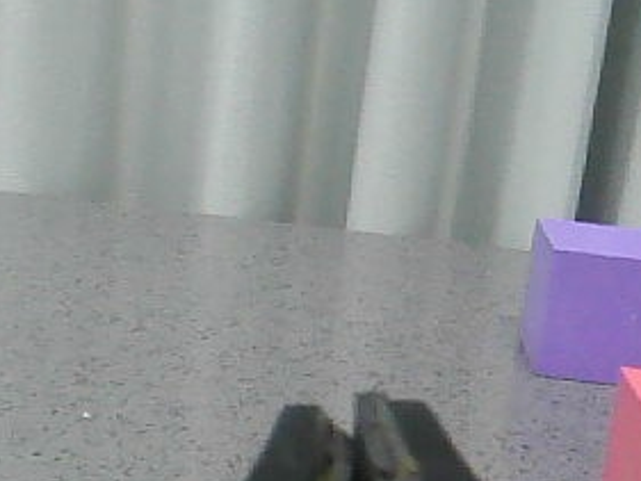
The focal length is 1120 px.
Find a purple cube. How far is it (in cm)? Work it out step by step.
Pixel: (607, 295)
Opposite edges: (596, 382), (616, 226)
Size in the image = √((616 - 596)² + (382 - 226)²) = 157 px
Physical size ≈ 7.6 cm
Distance = focal length · physical size / size in the image = 1120 · 7.6 / 157 = 54.2 cm
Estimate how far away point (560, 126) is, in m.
0.71
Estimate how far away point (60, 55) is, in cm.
70.6
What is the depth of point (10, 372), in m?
0.44
